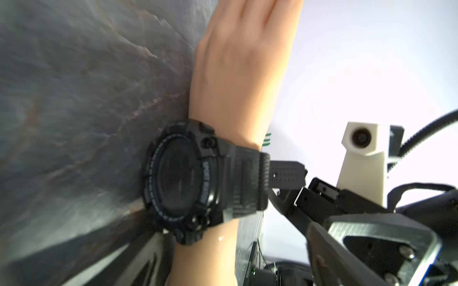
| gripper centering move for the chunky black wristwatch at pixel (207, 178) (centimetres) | left: 1.0; up: 4.4 |
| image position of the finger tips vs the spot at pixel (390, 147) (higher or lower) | lower |
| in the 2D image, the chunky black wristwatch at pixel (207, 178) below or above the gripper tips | above |
